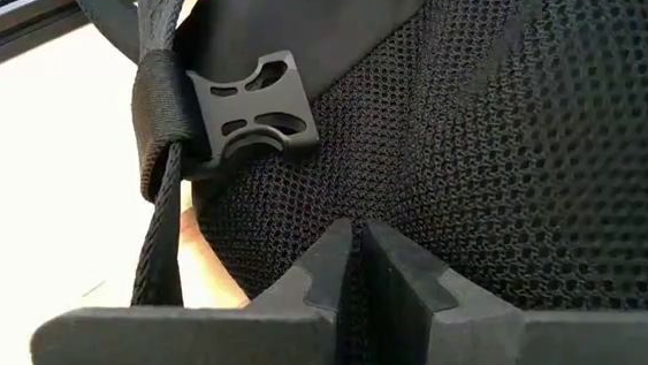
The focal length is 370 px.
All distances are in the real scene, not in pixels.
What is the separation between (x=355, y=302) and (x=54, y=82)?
0.18m

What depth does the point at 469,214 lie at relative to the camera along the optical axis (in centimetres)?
9.5

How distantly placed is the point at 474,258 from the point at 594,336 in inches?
2.37

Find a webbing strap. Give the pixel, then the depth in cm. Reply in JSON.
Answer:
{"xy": [160, 162], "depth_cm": 9.4}

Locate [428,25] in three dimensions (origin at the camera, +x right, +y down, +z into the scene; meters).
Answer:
(0.034, -0.051, 0.121)

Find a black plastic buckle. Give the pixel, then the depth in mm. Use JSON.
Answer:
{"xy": [250, 111], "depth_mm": 109}

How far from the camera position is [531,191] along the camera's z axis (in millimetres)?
91

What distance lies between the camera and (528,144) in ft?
0.31

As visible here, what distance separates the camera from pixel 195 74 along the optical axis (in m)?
0.11

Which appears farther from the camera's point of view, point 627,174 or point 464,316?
point 627,174

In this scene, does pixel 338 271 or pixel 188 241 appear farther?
pixel 188 241

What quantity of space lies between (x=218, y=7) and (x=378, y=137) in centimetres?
6.9

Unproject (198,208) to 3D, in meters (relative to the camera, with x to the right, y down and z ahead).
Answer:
(-0.040, 0.008, 0.119)

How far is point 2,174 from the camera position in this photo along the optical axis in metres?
0.16

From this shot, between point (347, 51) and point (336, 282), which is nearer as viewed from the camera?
point (336, 282)

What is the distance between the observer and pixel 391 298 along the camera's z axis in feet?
0.27

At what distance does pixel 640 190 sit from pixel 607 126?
0.67 inches

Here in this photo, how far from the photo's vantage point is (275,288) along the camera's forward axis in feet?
0.22

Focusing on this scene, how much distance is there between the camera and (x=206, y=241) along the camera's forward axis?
0.12 metres
